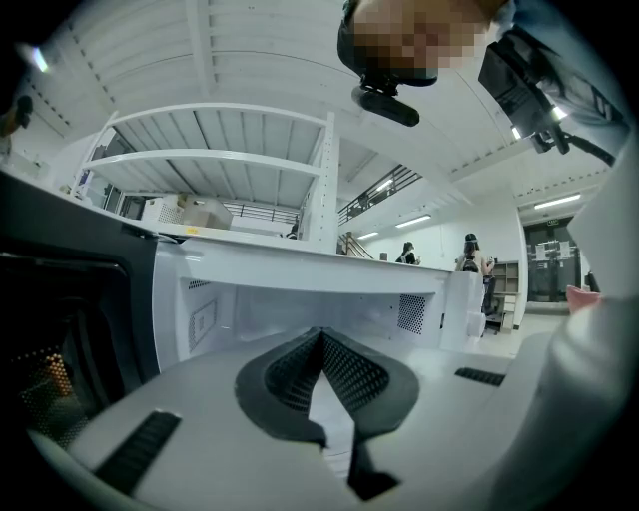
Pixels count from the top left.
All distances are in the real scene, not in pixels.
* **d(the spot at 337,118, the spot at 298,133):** 100.2 cm
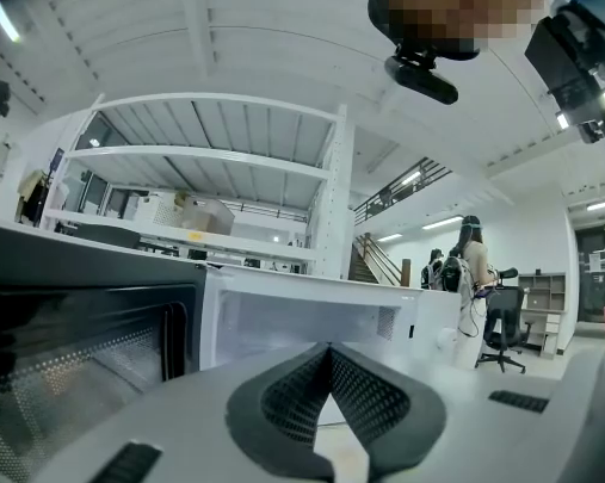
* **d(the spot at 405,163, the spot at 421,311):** 503.7 cm
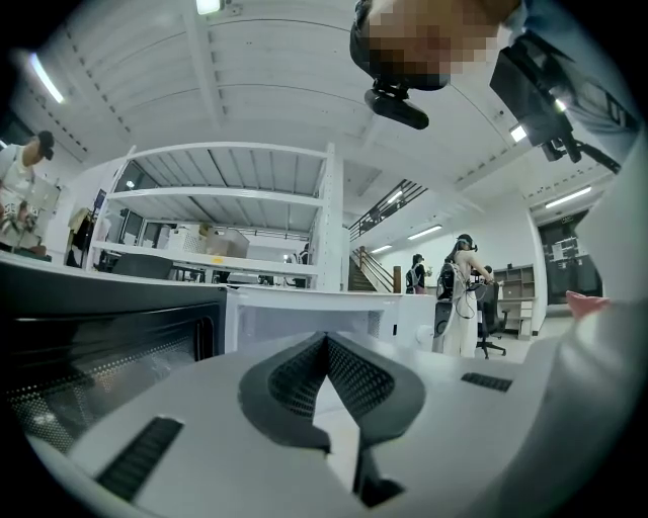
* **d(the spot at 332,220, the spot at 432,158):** 202.5 cm
